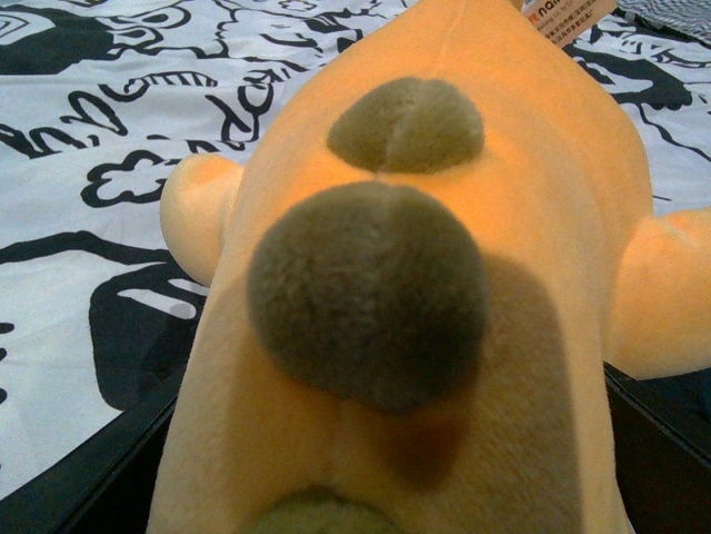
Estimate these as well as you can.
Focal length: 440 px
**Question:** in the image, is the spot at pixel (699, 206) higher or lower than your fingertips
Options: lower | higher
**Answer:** higher

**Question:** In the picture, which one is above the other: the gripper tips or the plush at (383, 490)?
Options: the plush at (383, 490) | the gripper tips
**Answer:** the gripper tips

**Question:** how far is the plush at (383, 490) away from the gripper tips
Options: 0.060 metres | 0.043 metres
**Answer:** 0.043 metres

